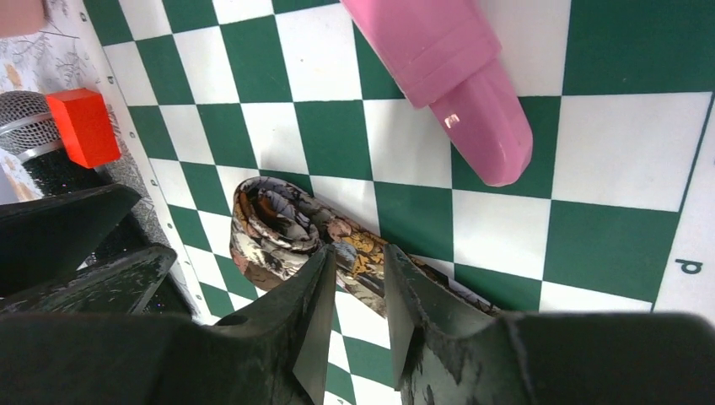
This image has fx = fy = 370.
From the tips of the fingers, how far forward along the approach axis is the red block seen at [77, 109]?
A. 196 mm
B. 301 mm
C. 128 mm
C. 128 mm
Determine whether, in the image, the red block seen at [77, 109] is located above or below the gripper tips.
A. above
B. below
A. above
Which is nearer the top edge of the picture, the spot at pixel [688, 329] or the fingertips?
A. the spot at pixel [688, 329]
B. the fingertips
B. the fingertips
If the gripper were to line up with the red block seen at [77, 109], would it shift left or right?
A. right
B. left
B. left
